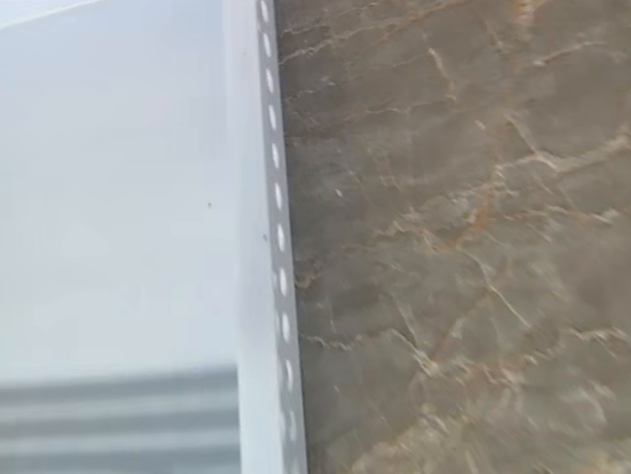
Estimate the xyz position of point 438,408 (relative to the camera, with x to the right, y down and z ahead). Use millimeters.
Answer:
(41, 53, 243)

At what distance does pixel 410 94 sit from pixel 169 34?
11.3 centimetres

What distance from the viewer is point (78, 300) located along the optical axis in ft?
0.92

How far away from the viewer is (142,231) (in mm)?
280

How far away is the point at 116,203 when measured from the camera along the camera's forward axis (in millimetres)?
285

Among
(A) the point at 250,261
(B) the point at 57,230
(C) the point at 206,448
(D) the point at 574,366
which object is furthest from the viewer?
(B) the point at 57,230

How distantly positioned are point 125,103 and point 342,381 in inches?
5.84

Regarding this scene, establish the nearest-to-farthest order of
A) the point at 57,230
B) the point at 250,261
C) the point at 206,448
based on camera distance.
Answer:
the point at 250,261
the point at 206,448
the point at 57,230

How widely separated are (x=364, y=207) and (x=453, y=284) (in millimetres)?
42

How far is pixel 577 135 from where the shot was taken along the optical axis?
24.8cm

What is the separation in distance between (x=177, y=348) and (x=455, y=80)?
5.81 inches

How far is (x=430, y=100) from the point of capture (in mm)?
262

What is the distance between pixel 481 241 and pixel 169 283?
0.404 feet

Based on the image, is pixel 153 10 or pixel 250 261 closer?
pixel 250 261

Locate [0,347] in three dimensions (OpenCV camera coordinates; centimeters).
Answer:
(-14.0, 4.5, 28.7)

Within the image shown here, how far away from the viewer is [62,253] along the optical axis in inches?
11.32

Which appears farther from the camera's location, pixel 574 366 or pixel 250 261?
pixel 574 366

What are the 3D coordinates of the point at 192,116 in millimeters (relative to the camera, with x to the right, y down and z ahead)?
(-55, -50, 283)

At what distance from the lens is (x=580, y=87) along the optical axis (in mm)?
250

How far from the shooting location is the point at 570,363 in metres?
0.24

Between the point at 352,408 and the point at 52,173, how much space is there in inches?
6.53

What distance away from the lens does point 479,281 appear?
246mm

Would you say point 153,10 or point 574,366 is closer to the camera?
point 574,366
